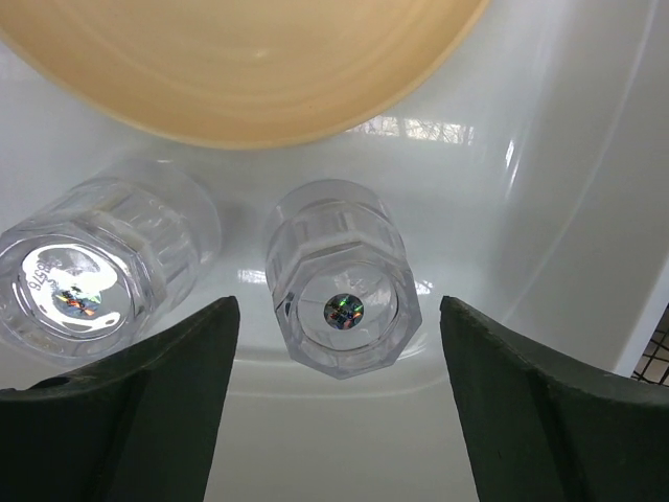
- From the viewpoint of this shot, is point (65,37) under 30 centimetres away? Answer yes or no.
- yes
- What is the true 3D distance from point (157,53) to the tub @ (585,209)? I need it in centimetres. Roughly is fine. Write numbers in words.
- eighteen centimetres
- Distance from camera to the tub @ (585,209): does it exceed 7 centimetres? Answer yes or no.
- yes
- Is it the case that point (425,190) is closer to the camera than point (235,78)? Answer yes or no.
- no
